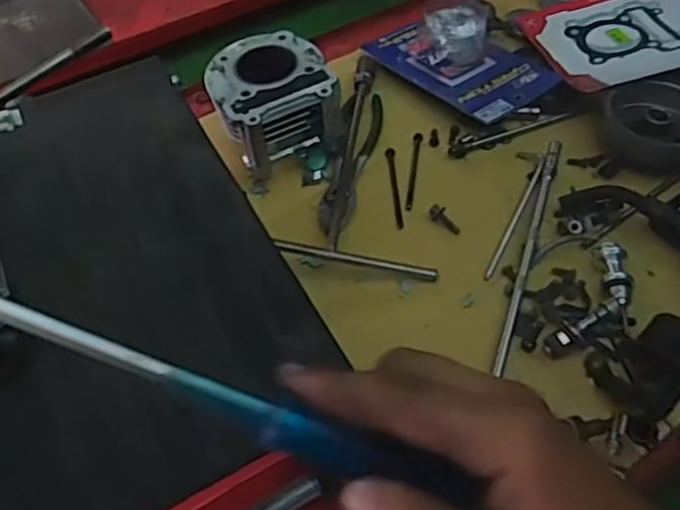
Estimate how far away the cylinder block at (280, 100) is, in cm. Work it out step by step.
Opposite edges: (263, 33), (262, 188)
Physical span across the view ≈ 15.7 cm
Span in pixels = √((263 − 262)² + (188 − 33)²) = 155 px
Focal length ≈ 690 px
Distance from the camera = focal length × physical span / span in pixels = 690 × 15.7 / 155 = 69.9 cm
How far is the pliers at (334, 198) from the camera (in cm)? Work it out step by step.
Opposite edges: (383, 109), (322, 234)
Physical span across the view ≈ 14.0 cm
Span in pixels = √((383 − 322)² + (234 − 109)²) = 139 px
Distance from the camera = focal length × physical span / span in pixels = 690 × 14.0 / 139 = 69.5 cm
